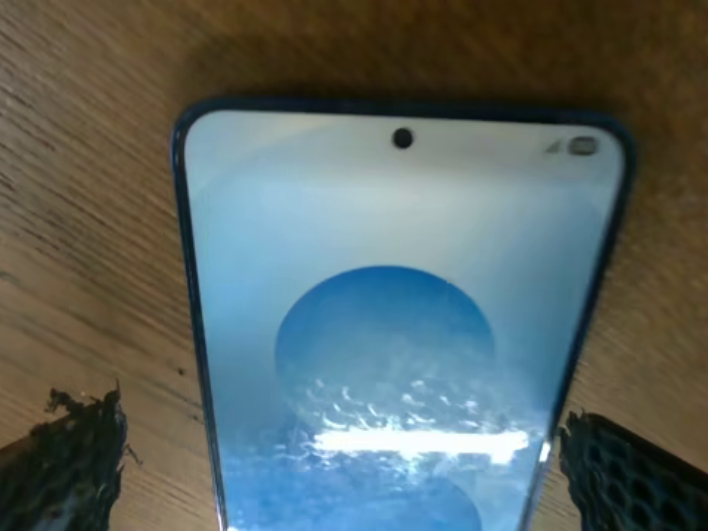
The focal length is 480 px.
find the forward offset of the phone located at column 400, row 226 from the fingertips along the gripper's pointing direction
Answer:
16 millimeters
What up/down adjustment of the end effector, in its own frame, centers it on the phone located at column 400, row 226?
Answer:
38 millimeters up
